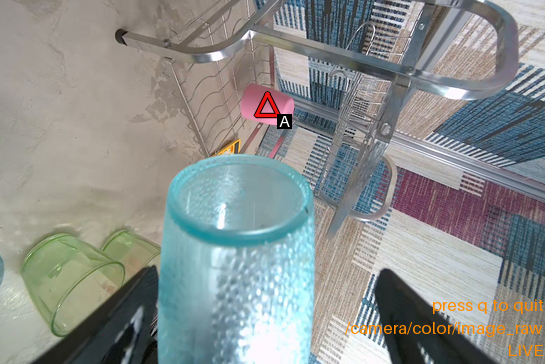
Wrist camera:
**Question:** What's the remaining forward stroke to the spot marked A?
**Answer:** 42.4 cm

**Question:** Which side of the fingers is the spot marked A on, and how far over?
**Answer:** 0.6 cm to the right

